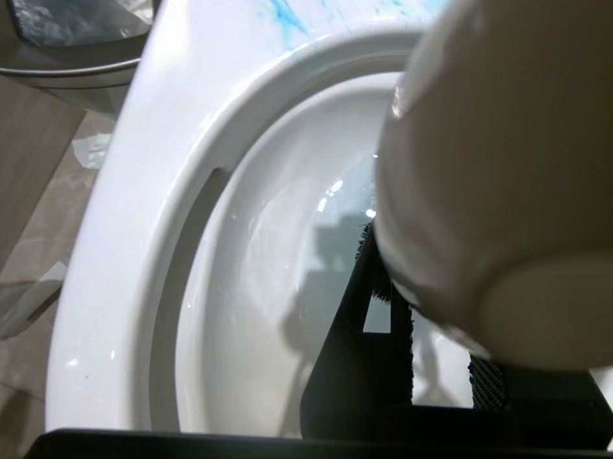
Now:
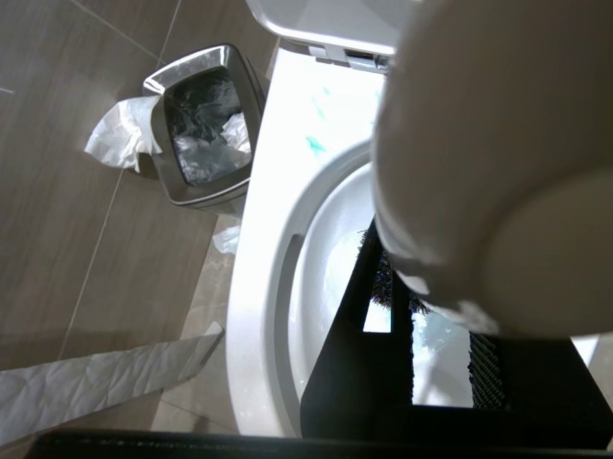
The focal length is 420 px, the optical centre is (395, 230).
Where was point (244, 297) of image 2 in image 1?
[101, 267]
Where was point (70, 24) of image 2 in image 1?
out of view
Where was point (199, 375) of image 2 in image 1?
[24, 334]
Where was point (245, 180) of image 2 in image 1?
[131, 61]
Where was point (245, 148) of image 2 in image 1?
[143, 15]
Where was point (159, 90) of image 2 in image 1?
out of view
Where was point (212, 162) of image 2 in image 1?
[78, 17]
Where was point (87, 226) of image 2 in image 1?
out of view
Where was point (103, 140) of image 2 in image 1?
out of view
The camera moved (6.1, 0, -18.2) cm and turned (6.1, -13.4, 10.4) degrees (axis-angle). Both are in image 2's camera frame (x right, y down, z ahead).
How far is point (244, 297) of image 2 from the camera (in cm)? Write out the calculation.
Match in image 1: (101, 267)
Lens distortion: small
With the camera's turn undone = (101, 267) rotated by (-6.1, 13.4, -10.4) degrees = (238, 345)
Parallax in y = 345 - 297 = 48 px
Pixels from centre = 345 - 230 = 115 px
Depth = (focal length · move down - pixels from centre · move ahead) / parallax = (420 · 0 - 115 · (-18.2)) / 48 = (0 - (-2093)) / 48 = 2093 / 48 = 43.6 cm
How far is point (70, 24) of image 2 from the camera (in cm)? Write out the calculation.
Match in image 1: out of view, so can't triangulate
Depth by eye ≈ 53.1 cm
